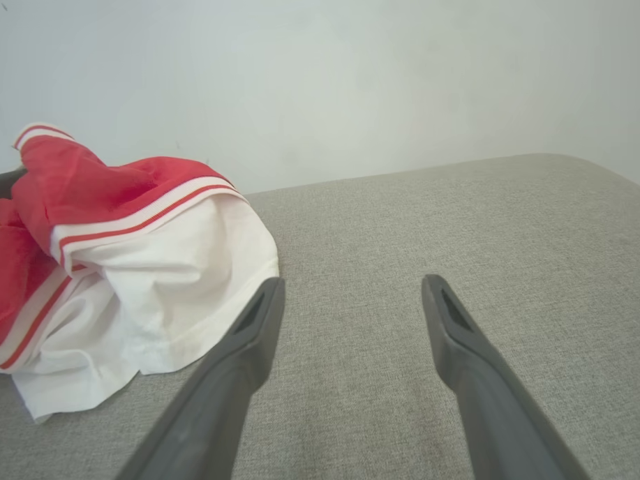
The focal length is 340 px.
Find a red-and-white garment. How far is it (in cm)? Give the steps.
Position in the image: (102, 276)
Edges: (15, 384), (182, 159)
Size in the image = sqrt((182 - 15)^2 + (384 - 159)^2) = 280 px
True size ≈ 16.5 cm
Depth = focal length * true size / size in the image = 340 * 16.5 / 280 = 20.0 cm
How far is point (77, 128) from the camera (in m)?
0.487
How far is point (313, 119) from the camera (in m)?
0.523
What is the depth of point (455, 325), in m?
0.085
